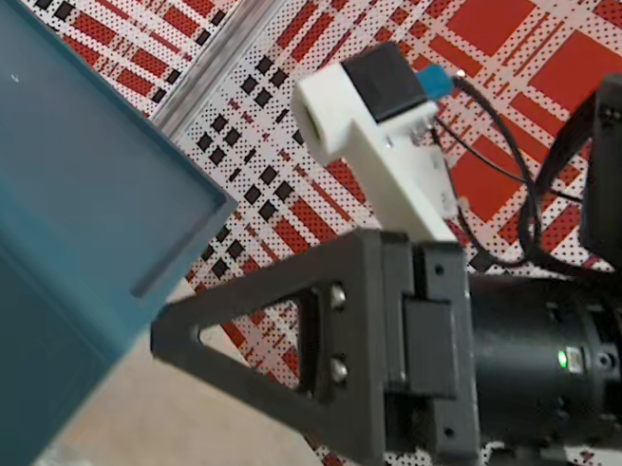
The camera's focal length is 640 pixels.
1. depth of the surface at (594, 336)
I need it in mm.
Approx. 248 mm
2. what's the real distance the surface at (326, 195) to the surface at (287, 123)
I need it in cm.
Approx. 10.8 cm
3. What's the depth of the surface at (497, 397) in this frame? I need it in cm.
Approx. 24.1 cm
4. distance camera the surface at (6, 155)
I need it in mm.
Approx. 175 mm
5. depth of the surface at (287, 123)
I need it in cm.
Approx. 88.8 cm
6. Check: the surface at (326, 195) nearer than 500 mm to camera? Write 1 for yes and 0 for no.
0
